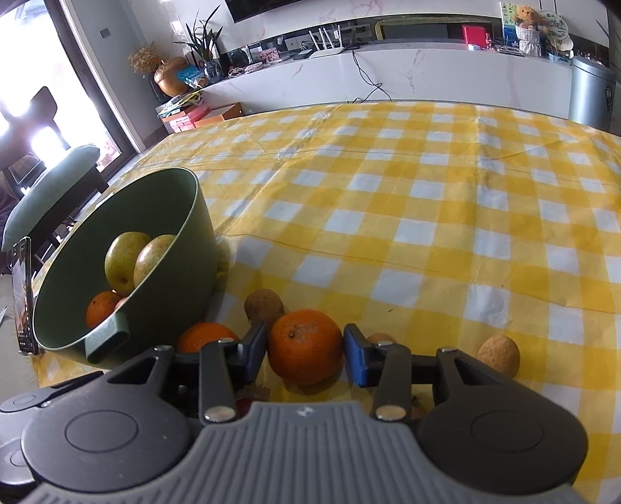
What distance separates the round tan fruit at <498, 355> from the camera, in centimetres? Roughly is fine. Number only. 12
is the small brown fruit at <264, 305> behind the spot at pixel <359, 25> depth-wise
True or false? False.
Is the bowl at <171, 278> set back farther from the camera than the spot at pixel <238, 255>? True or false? False.
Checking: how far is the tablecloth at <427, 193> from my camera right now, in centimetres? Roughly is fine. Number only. 24
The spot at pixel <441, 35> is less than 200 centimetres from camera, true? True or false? True.
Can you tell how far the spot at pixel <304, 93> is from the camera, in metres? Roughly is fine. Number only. 1.59
